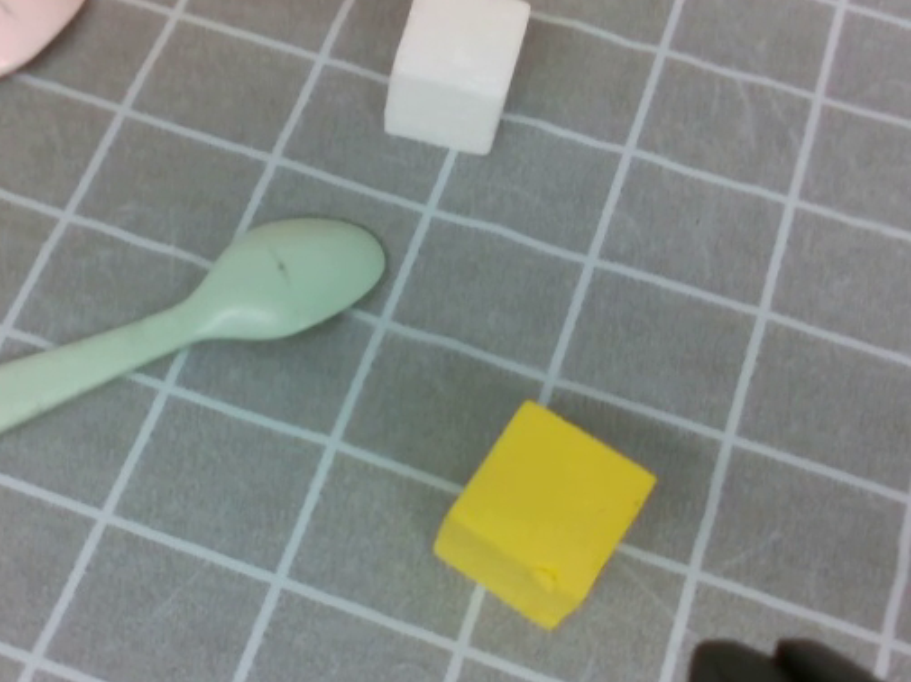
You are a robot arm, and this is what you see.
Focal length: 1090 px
The yellow cube at pixel (536, 524) less wide than 1.9cm? (Y/N)
N
Compare the depth of the yellow cube at pixel (536, 524) and the green spoon at pixel (287, 275). Which is farther?
the green spoon
